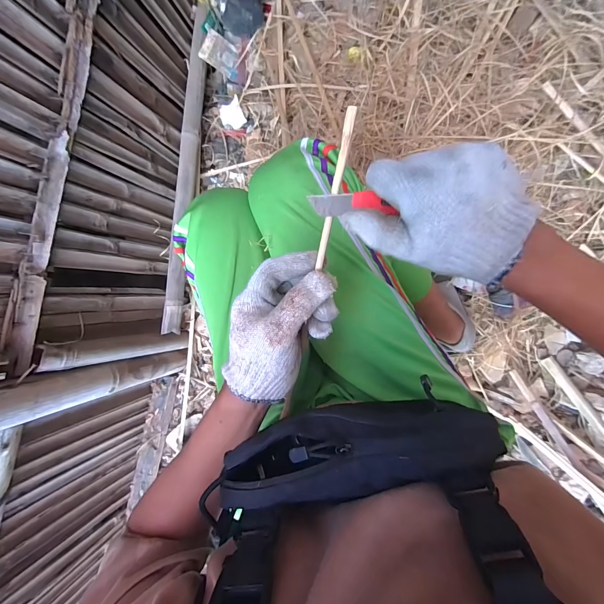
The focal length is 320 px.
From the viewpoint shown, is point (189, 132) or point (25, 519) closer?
point (25, 519)

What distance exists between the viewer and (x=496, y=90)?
68.5 centimetres

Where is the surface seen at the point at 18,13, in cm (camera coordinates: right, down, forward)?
(-42.3, -43.0, 48.0)

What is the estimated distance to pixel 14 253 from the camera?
0.521m

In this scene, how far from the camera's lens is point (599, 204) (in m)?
0.655

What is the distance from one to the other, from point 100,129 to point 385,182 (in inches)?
24.49

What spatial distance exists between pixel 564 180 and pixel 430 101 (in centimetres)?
32.8

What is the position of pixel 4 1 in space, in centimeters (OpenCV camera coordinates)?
(-42.8, -43.3, 46.4)

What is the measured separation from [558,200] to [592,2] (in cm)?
41.4

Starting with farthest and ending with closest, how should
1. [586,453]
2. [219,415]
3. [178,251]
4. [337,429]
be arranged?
[586,453] → [178,251] → [219,415] → [337,429]

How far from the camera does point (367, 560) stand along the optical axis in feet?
0.724

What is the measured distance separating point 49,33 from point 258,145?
44.3 cm

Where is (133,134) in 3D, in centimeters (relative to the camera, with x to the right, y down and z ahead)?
(-36.0, -35.8, 68.7)

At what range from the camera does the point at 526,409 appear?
27.72 inches

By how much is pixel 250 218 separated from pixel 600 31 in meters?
0.848

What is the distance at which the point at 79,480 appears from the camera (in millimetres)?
755

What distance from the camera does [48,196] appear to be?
0.537 metres

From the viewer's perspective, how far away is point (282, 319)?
0.932 ft

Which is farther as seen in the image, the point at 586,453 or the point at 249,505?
the point at 586,453

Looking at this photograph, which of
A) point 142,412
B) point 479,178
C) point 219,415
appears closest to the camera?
point 479,178

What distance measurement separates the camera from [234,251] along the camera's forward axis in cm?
45.2

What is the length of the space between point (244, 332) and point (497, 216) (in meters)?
0.226
